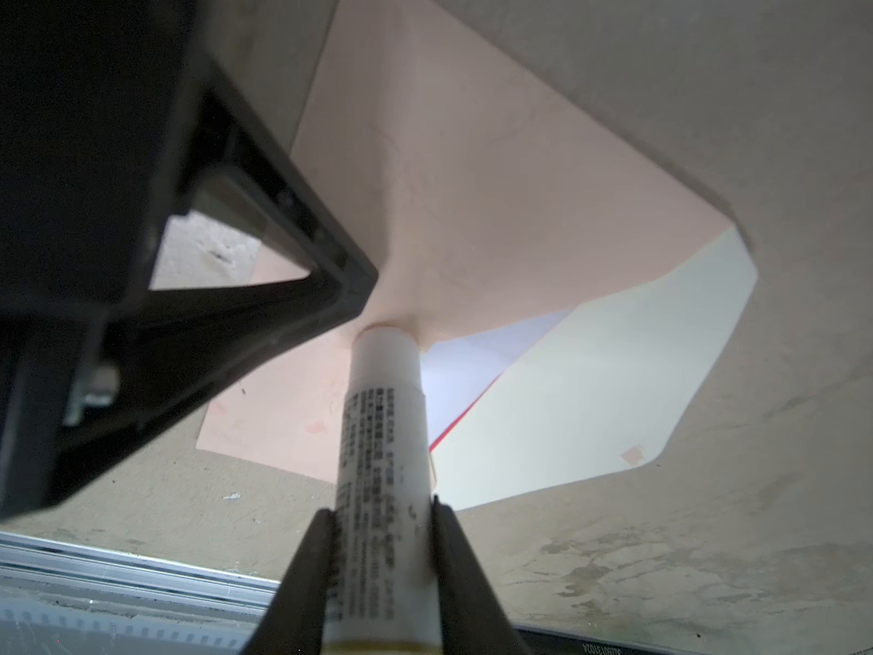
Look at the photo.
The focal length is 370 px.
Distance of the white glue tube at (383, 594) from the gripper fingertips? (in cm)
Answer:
The separation between the fingertips and the white glue tube at (383, 594) measures 3 centimetres.
